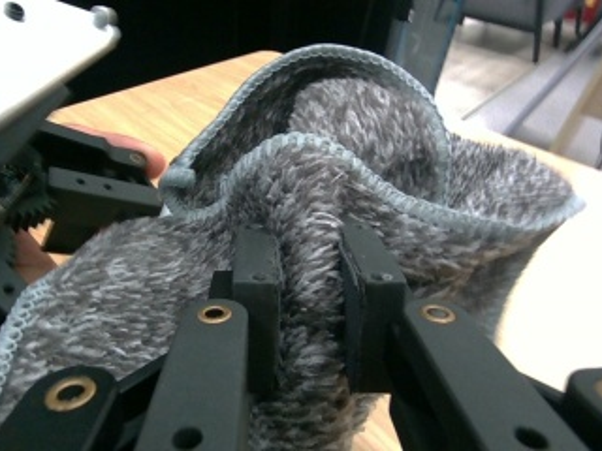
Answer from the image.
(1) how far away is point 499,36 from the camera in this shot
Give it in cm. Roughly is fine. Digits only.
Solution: 323
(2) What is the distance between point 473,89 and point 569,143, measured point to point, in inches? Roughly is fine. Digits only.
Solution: 37
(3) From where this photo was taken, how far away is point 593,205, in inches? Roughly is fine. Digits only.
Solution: 16
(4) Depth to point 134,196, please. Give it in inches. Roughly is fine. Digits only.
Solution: 6
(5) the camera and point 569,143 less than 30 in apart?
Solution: No
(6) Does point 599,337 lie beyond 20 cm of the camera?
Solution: Yes
